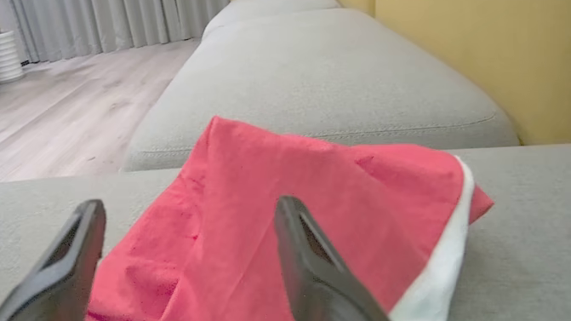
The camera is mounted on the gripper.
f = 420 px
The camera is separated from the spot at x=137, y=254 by 0.23 metres.
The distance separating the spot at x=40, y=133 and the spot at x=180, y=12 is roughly 2.14 metres.
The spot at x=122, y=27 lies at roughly 3.55 metres from the camera.
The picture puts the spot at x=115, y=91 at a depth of 2.25 metres.
